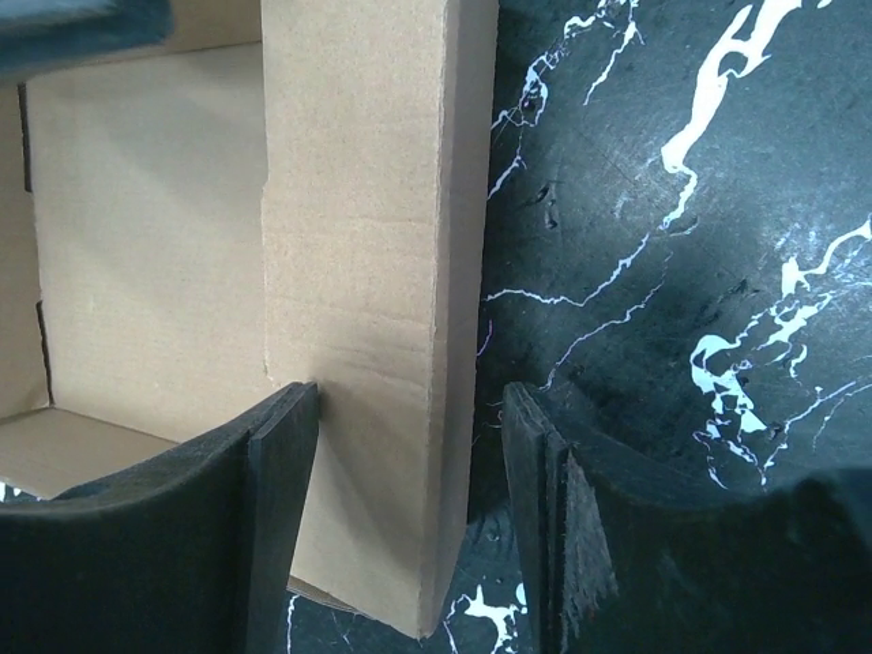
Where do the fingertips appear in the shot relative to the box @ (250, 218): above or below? below
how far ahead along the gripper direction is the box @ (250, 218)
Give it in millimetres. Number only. 95
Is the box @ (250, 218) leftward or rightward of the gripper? left
